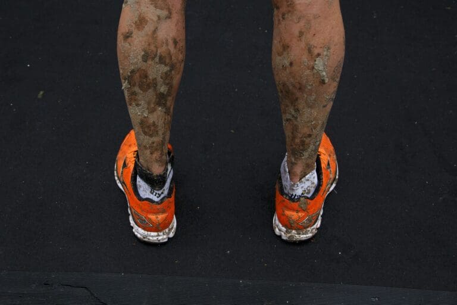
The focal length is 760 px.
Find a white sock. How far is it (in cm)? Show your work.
Location: (299, 186)
Edge pixels: (281, 173), (313, 190)
Size in the image = √((313 − 281)² + (190 − 173)²) = 36 px
Physical size ≈ 6.6 cm
Distance from the camera = focal length × physical size / size in the image = 760 × 6.6 / 36 = 139.3 cm
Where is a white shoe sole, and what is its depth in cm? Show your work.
Location: (143, 232)
Edge pixels: (114, 163), (163, 242)
Size in the image = √((163 − 114)² + (242 − 163)²) = 93 px
Physical size ≈ 16.8 cm
Distance from the camera = focal length × physical size / size in the image = 760 × 16.8 / 93 = 137.3 cm
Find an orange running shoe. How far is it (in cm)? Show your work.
Location: (140, 207)
Edge pixels: (122, 142), (163, 242)
Size in the image = √((163 − 122)² + (242 − 142)²) = 108 px
Physical size ≈ 19.4 cm
Distance from the camera = focal length × physical size / size in the image = 760 × 19.4 / 108 = 136.5 cm
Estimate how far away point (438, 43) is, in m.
1.742
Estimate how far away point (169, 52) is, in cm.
117.4
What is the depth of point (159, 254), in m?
1.372
